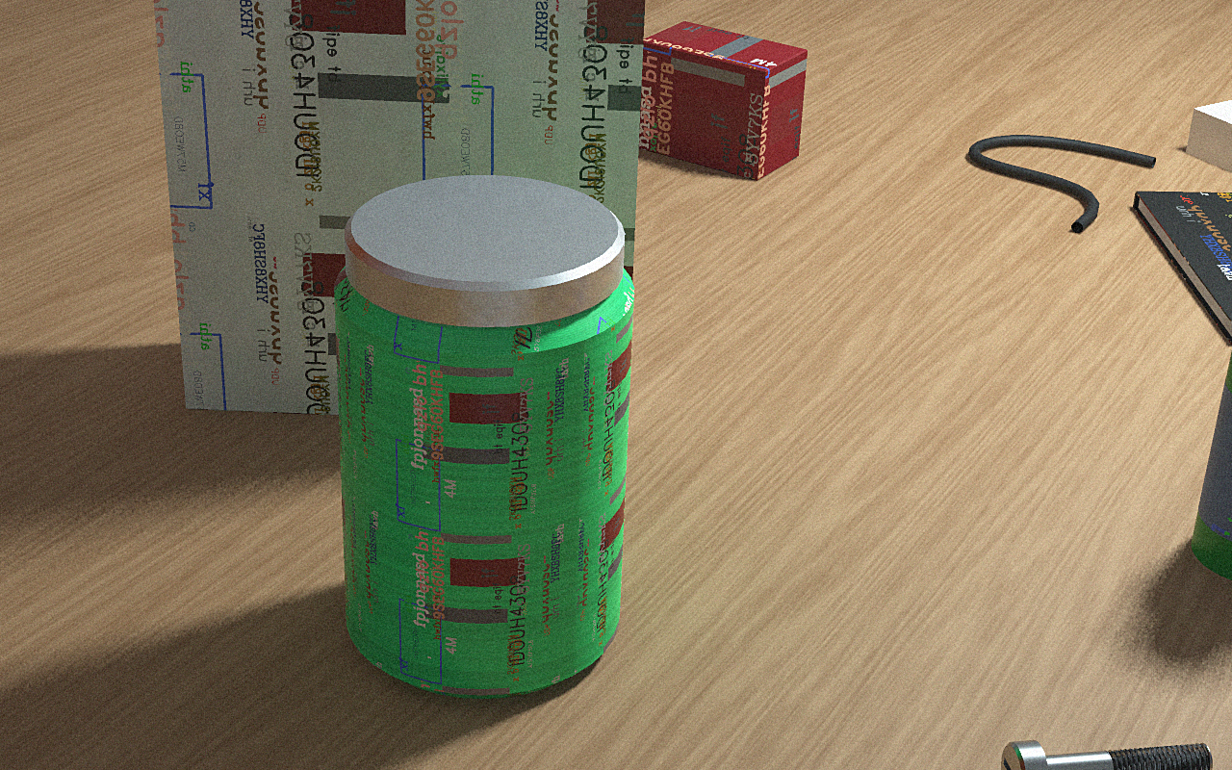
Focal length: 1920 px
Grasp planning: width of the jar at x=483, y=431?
I'd say 8.6cm.
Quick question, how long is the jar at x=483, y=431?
16.1cm, roughly.
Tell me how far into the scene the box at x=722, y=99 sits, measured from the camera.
The depth is 97.7cm.
